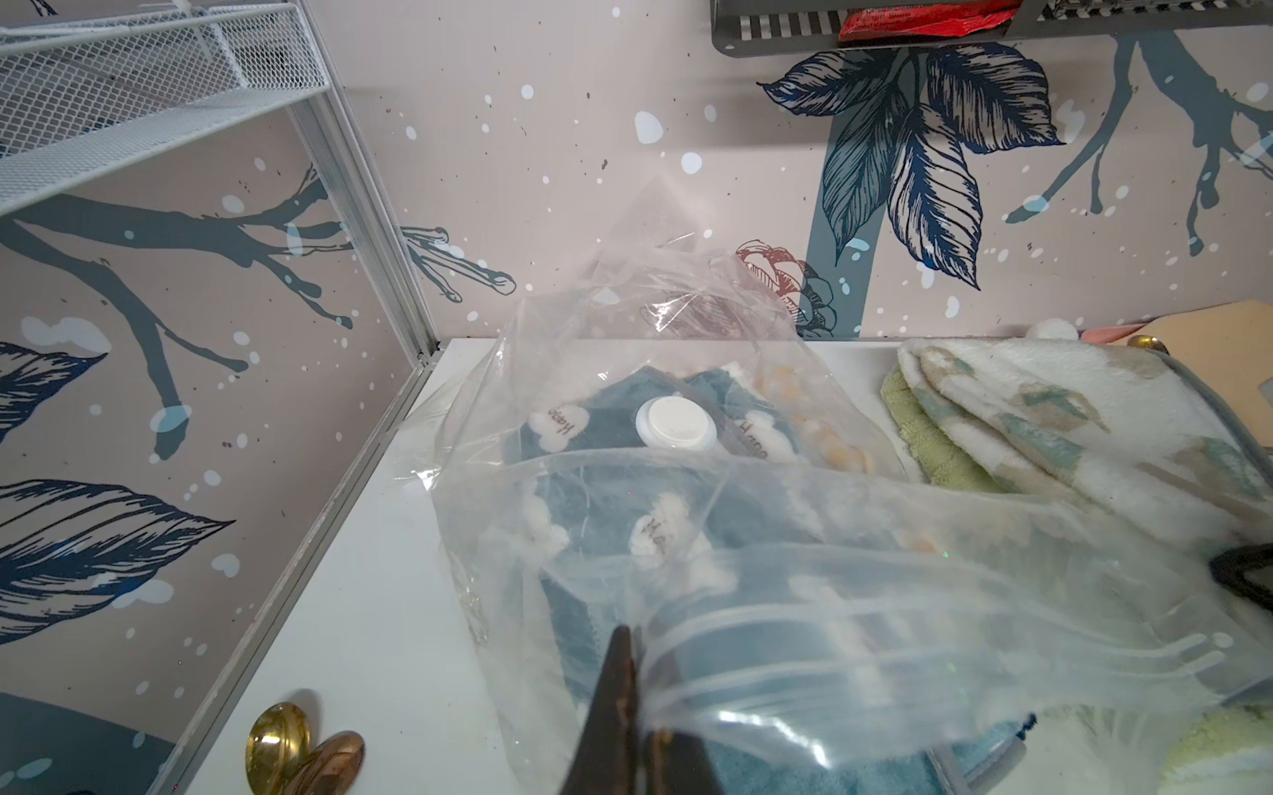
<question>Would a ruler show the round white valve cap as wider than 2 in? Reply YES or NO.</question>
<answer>YES</answer>
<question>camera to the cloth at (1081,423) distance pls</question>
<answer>15.1 in</answer>
